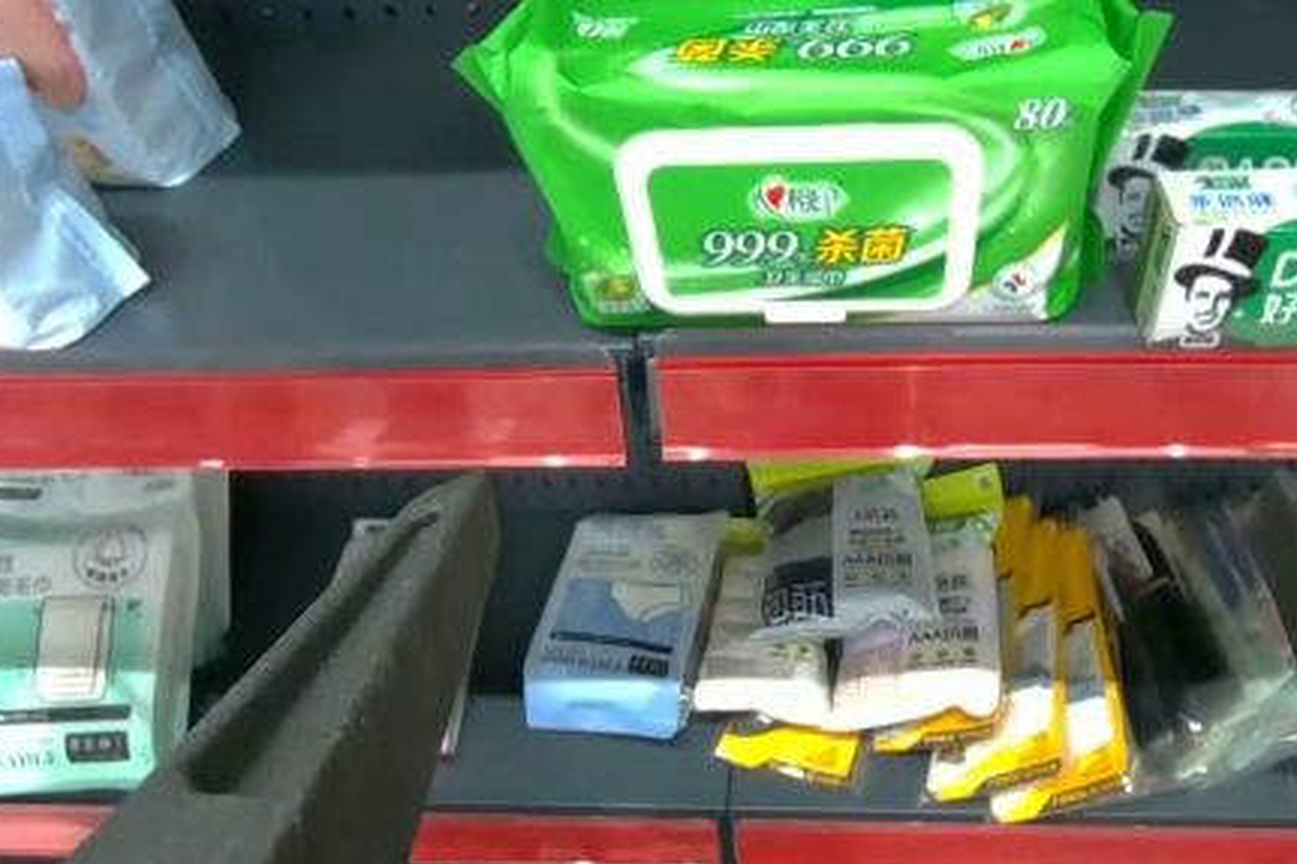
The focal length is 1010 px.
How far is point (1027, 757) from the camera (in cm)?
66.9
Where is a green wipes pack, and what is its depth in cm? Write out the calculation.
Position in the image: (814, 164)
Edge pixels: (528, 164), (1099, 164)
Span in the image = 1099 - 528 = 571 px
Actual span ≈ 18.5 cm
Depth = focal length · actual span / span in the image = 1010 · 18.5 / 571 = 32.7 cm
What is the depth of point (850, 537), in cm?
73.5
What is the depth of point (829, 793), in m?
0.717
